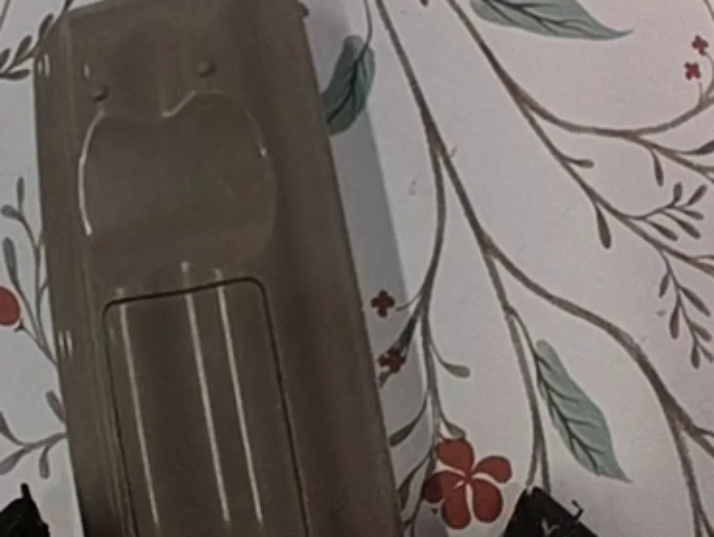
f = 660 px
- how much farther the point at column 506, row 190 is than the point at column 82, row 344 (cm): 2.3
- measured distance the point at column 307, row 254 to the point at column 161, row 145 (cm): 2.7
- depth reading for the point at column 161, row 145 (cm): 9.3
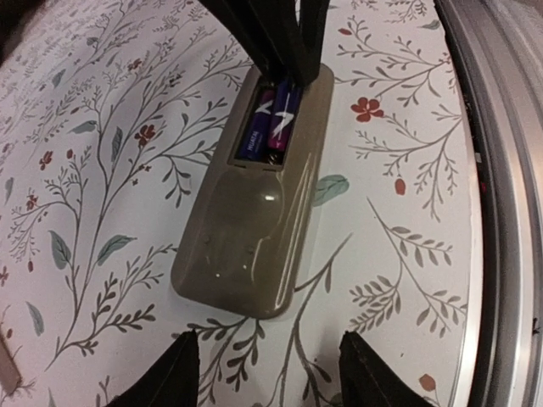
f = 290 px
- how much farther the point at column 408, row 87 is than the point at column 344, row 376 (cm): 6.6
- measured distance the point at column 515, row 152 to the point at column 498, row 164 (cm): 1.4
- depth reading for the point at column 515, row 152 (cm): 12.2
